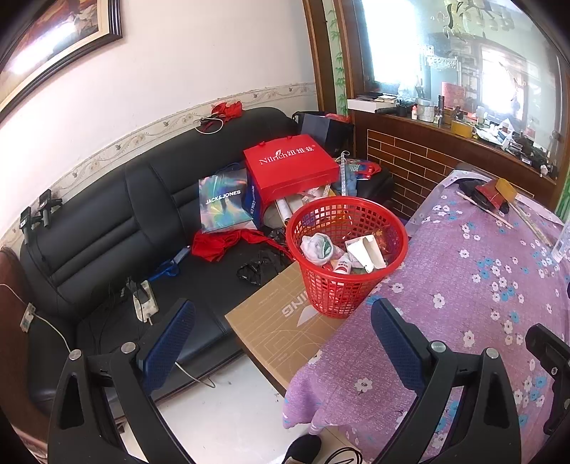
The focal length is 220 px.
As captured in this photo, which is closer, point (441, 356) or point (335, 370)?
point (441, 356)

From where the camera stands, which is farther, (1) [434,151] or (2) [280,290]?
(1) [434,151]

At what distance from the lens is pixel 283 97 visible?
131.8 centimetres

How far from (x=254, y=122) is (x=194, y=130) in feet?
1.09

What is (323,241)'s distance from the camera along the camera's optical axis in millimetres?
394

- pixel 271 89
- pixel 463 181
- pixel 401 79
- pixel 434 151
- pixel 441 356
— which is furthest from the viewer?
pixel 271 89

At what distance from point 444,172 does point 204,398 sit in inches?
60.76

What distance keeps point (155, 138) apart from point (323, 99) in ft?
3.50

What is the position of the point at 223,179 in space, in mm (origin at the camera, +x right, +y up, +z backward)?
(-274, 263, -946)

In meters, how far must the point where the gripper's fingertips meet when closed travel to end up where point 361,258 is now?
0.19

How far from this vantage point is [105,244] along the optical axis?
2.486 feet

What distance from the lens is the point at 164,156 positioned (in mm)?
881

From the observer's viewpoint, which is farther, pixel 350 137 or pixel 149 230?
pixel 350 137

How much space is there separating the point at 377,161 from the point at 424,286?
105.8cm

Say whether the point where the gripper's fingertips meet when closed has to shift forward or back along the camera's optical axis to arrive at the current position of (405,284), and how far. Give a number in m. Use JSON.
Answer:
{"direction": "forward", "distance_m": 0.156}

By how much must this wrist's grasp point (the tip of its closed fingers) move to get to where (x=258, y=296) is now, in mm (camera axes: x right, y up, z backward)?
(-57, -98, -355)

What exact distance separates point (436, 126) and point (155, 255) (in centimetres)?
143.3

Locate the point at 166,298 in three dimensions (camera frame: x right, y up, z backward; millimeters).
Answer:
(-464, -238, -752)

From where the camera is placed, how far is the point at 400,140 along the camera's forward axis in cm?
92.4

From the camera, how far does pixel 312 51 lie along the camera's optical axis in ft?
3.32

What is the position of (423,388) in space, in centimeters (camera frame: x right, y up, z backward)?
(4.8, -5.2, -5.0)

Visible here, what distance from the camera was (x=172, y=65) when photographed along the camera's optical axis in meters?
0.81

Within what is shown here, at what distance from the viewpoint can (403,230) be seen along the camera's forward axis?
334 mm

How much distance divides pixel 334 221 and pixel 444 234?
0.769ft

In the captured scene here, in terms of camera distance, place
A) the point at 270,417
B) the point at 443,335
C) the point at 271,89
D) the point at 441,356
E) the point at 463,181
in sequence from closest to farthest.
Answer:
the point at 441,356 → the point at 443,335 → the point at 463,181 → the point at 270,417 → the point at 271,89

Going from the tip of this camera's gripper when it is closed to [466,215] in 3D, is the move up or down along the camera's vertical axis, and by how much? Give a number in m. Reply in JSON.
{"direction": "up", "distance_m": 0.086}

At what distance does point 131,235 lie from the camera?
0.83m
